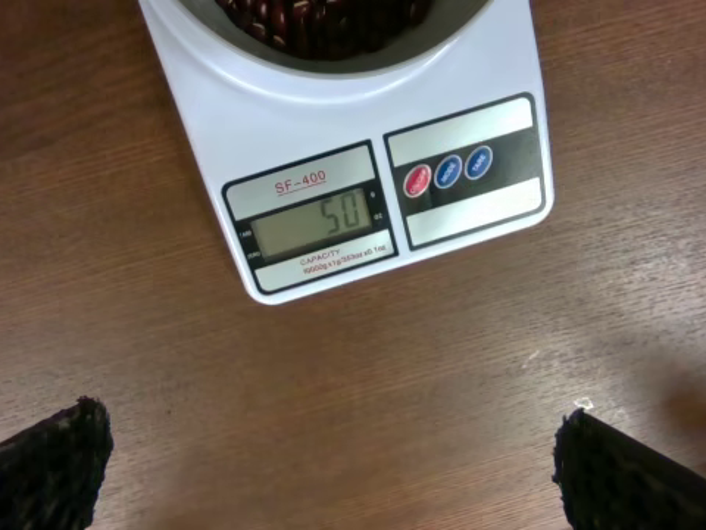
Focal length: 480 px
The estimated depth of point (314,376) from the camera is 10.1in.
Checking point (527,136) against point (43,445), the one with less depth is point (43,445).
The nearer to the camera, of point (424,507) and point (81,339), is point (81,339).
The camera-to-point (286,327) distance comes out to 9.7in.
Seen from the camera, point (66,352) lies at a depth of 9.4in.
